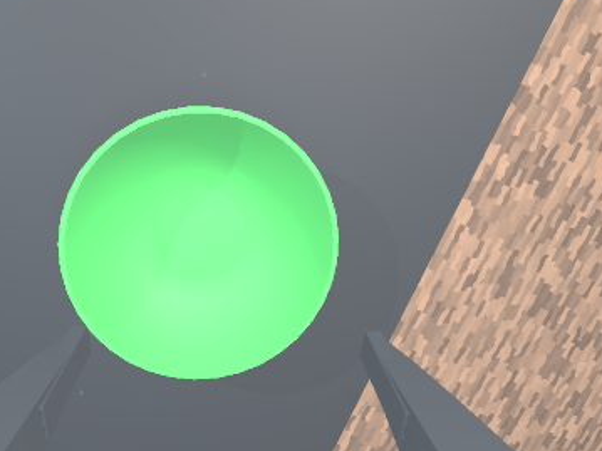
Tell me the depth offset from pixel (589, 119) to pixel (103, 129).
-36.8 in

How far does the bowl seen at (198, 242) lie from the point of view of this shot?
10.6 in

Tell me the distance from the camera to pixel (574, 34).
44.3 in

